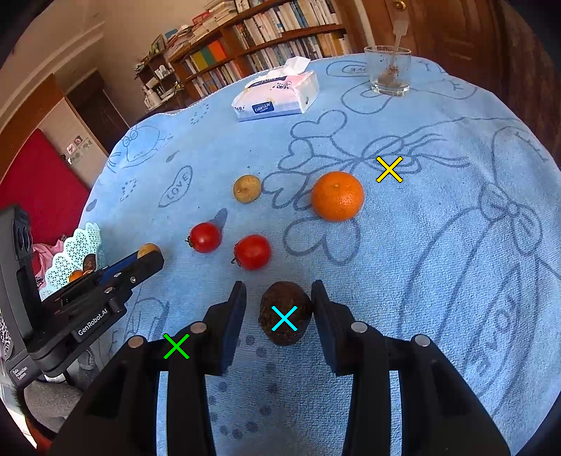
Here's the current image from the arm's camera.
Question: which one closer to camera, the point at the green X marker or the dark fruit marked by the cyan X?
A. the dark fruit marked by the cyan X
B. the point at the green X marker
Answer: B.

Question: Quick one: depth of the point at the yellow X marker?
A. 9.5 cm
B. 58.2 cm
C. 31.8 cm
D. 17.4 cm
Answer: D.

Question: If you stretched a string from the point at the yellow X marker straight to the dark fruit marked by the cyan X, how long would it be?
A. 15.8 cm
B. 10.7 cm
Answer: A.

